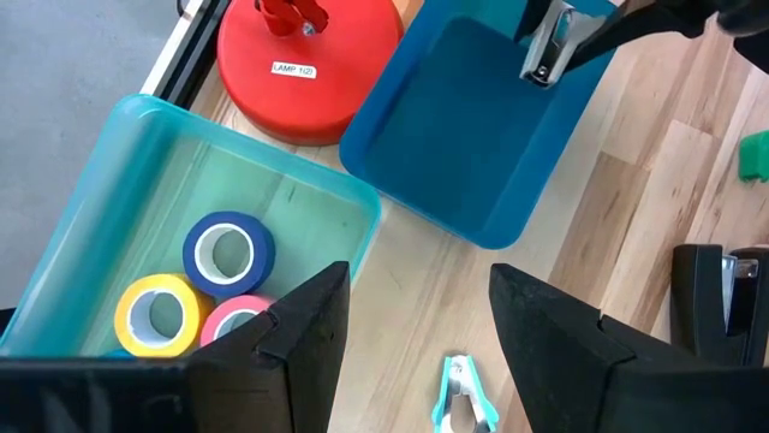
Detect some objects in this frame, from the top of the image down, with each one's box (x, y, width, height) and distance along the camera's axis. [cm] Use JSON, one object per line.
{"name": "red round lamp base", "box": [217, 0, 187, 146], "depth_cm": 29.2}
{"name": "blue plastic tray", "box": [340, 0, 272, 249], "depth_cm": 31.5}
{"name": "teal plastic tray", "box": [0, 95, 380, 261], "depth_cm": 30.3}
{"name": "blue tape roll", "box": [183, 212, 92, 85], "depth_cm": 27.8}
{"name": "yellow tape roll", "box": [114, 274, 100, 83], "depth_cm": 27.4}
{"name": "pink tape roll", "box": [201, 295, 72, 51], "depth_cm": 27.4}

